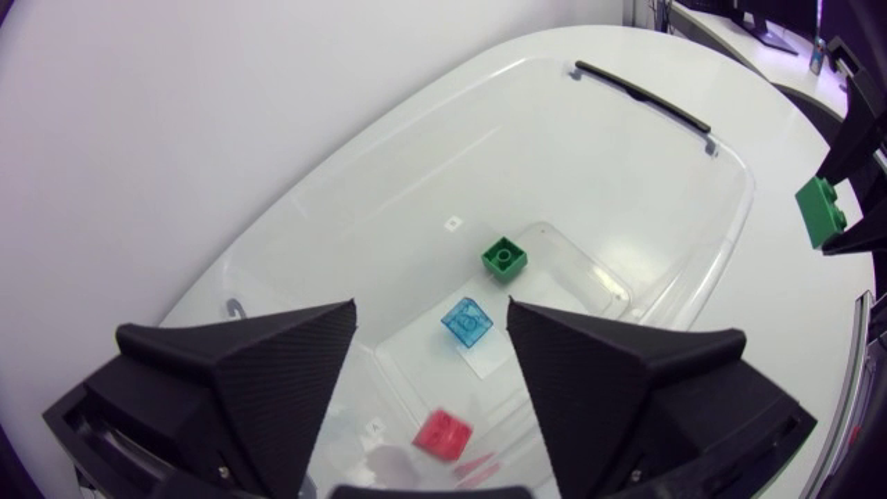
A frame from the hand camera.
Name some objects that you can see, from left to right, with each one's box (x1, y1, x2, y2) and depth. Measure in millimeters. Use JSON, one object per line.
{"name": "clear plastic bin", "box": [164, 58, 753, 496], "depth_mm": 362}
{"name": "blue toy block", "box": [441, 298, 492, 348], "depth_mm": 270}

